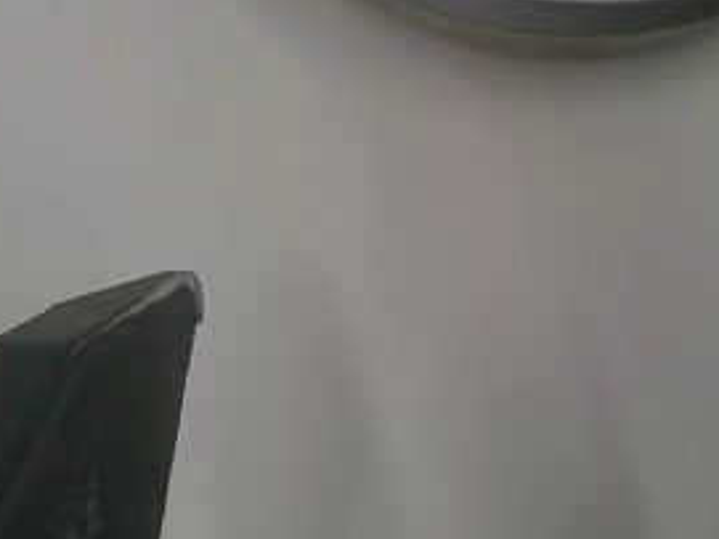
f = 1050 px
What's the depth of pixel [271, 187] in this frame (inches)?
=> 6.3 in
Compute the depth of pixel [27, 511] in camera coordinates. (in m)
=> 0.067 m
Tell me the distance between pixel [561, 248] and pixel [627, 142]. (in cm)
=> 2.1 cm
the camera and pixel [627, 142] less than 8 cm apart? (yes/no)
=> no
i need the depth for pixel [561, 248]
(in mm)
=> 158 mm
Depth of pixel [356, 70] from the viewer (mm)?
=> 165 mm
